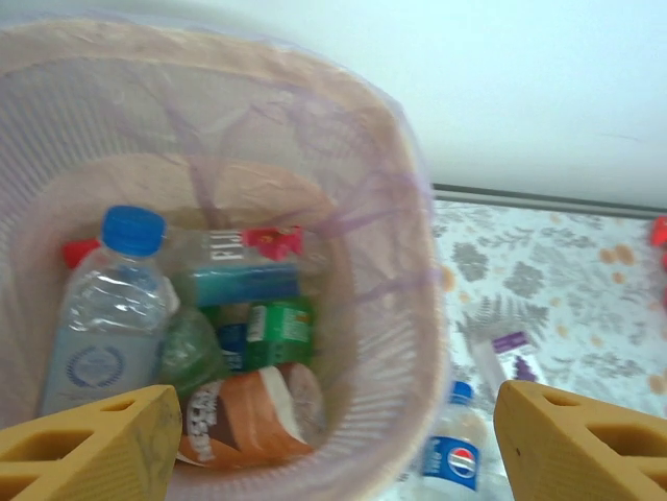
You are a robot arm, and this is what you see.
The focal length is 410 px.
**Question:** Cutting the print down the middle and keeping only the right piece, would you still have most of the bottle seen at 115,310?
(A) yes
(B) no
**Answer:** B

**Question:** Of right or left, which half of the picture lacks the blue cap seen at 132,230?
(A) right
(B) left
**Answer:** A

**Question:** As the camera sees it, are both 'the gripper isn't left of the blue cap seen at 132,230' and 'the blue cap seen at 132,230 isn't right of the gripper' true?
(A) no
(B) yes
**Answer:** B

**Question:** Where would you grab the bottle seen at 115,310, its left or right side, to pull it in toward the middle of the image?
(A) right
(B) left
**Answer:** A

